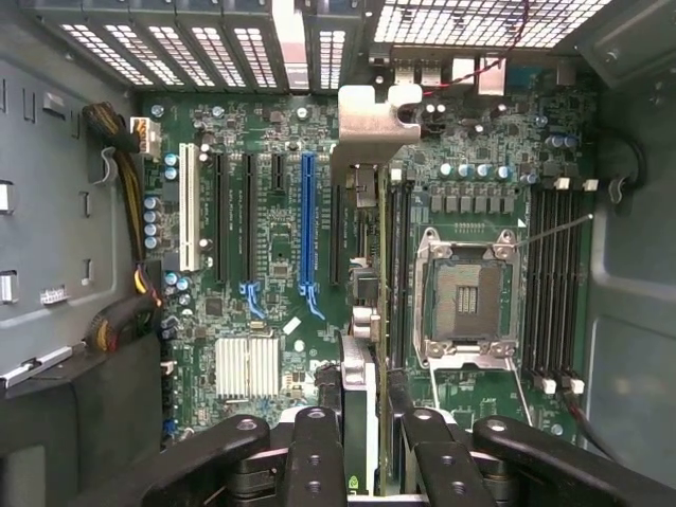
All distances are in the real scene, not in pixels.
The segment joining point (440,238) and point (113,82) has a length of 24.0 cm.
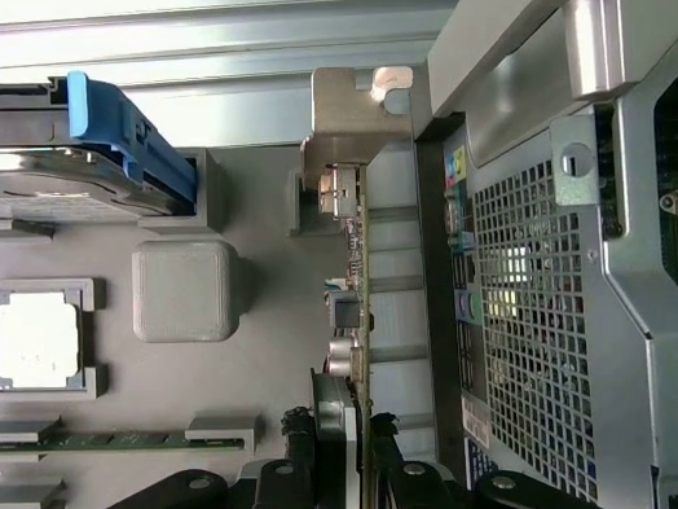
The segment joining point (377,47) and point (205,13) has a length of 10.0 cm.
